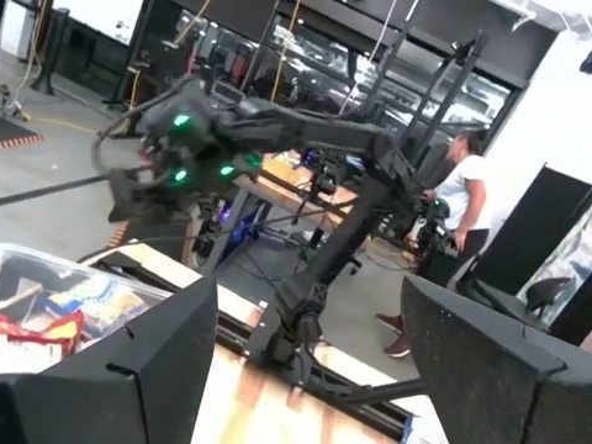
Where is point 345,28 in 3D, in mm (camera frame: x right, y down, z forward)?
(514, -2013, 4199)

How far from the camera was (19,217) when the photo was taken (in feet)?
7.29

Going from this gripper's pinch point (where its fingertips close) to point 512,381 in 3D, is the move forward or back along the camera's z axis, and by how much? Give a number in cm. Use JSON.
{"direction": "back", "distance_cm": 4.4}

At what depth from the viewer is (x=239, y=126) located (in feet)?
1.59

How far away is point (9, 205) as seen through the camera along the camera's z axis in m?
2.29

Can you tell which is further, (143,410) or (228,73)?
(228,73)

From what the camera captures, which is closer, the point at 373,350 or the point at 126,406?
the point at 126,406

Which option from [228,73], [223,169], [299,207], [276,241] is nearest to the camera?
[223,169]

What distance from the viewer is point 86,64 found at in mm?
4525

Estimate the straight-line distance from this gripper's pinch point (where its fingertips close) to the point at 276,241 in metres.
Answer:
3.15

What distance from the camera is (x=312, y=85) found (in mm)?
4326

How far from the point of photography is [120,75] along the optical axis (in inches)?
178.51

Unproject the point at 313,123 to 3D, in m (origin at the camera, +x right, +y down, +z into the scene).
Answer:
(0.022, -0.128, 0.524)

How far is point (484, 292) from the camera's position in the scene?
9.637 feet

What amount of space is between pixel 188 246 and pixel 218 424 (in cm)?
208.2

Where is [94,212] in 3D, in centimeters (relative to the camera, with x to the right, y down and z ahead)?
(-140.7, -6.5, 269.5)

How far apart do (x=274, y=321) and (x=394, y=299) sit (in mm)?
3097

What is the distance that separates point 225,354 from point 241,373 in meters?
0.05

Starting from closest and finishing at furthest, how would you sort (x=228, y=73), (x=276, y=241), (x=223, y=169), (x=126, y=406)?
(x=126, y=406)
(x=223, y=169)
(x=276, y=241)
(x=228, y=73)

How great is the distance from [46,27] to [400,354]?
4.78 metres

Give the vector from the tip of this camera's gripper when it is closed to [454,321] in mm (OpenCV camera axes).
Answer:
(28, 0, -29)

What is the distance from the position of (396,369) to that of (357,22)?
3412mm

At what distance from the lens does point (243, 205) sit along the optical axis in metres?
2.12

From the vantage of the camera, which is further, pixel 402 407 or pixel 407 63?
pixel 407 63

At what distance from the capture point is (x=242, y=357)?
0.71 m

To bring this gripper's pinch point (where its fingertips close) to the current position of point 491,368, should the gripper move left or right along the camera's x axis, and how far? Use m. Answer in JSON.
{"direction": "right", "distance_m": 0.030}

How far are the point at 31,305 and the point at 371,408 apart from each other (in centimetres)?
57.8
